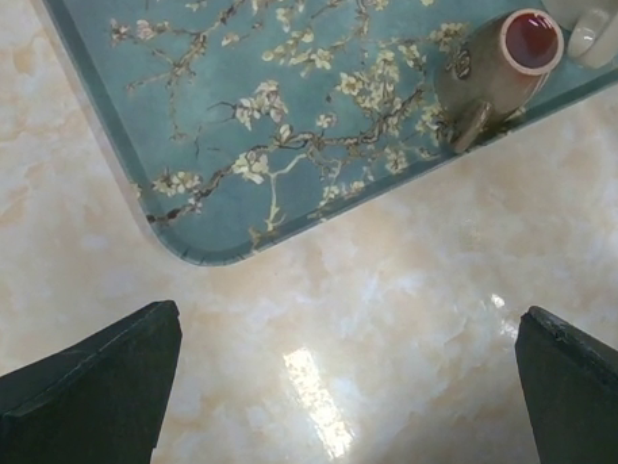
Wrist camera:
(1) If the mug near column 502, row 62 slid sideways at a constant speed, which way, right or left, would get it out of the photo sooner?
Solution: Right
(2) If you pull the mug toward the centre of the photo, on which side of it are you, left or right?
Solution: Left
